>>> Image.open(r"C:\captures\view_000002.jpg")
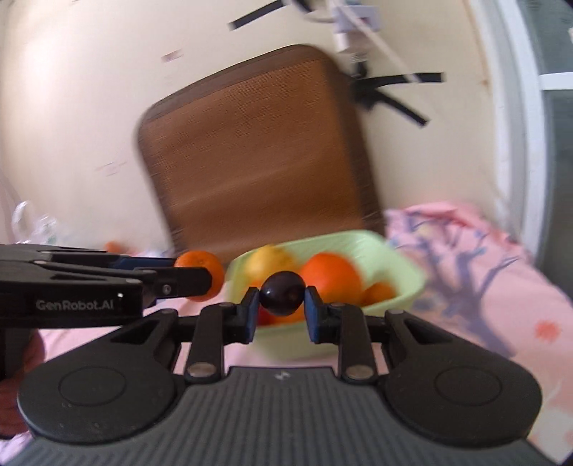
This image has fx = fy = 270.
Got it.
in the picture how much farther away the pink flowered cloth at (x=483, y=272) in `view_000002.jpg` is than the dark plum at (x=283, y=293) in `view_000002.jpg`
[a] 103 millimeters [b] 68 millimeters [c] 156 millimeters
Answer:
[a]
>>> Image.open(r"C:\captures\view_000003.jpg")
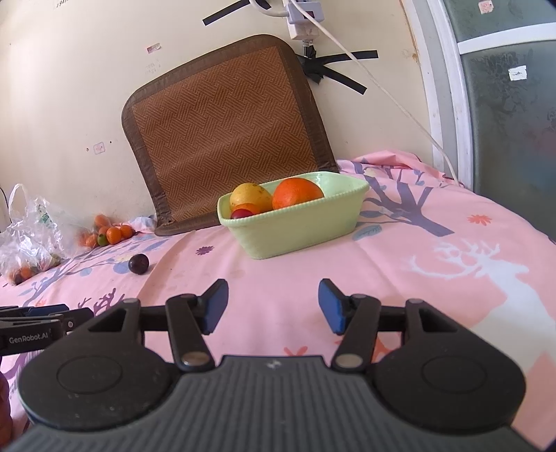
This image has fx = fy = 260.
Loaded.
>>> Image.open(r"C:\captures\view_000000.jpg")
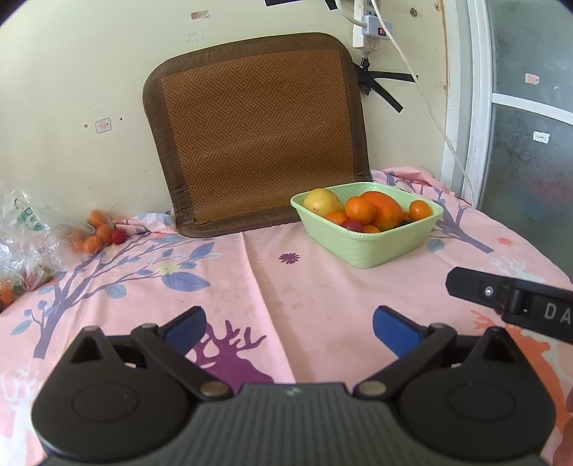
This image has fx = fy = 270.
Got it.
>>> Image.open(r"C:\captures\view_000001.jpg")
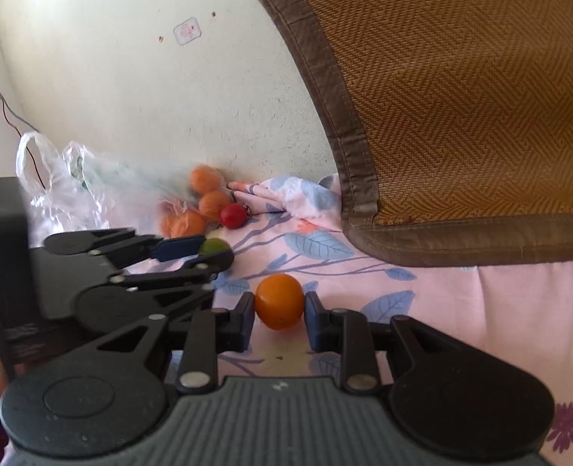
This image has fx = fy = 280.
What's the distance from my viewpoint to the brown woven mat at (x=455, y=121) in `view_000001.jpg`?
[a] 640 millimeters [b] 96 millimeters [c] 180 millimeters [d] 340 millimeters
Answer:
[c]
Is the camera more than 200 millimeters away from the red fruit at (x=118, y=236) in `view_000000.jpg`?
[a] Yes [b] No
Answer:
[a]
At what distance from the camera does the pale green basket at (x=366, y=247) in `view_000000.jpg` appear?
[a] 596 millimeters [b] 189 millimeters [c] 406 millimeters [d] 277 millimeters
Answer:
[d]
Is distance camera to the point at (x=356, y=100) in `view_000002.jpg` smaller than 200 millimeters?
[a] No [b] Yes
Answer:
[a]
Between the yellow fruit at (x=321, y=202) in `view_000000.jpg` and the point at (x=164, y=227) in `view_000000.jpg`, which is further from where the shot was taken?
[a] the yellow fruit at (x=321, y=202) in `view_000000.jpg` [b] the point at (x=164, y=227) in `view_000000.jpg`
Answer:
[b]
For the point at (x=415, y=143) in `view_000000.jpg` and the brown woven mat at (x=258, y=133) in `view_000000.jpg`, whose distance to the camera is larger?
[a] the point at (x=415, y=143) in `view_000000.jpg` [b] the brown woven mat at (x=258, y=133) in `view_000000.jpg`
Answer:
[a]
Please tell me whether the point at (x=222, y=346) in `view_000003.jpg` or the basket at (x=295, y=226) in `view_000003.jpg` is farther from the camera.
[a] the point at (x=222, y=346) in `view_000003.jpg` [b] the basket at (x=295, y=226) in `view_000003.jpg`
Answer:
[b]
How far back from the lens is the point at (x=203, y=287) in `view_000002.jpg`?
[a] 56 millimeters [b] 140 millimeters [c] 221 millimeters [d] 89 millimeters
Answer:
[b]
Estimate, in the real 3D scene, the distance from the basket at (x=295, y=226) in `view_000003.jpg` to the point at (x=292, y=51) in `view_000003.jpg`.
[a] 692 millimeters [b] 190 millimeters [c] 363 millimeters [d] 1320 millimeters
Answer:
[c]
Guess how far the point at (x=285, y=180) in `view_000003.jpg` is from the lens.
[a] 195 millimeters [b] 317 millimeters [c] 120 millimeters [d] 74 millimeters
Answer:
[b]
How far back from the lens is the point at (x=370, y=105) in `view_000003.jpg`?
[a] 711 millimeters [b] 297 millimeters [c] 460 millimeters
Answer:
[c]
